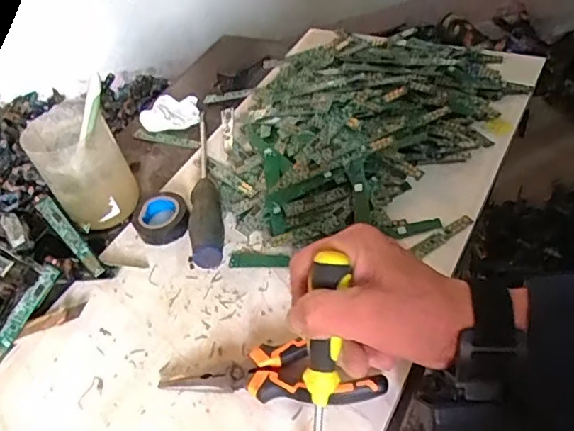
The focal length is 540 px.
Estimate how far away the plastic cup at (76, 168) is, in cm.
52.0
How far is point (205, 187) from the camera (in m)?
0.515
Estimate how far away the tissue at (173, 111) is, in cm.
64.0
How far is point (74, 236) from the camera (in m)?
0.487
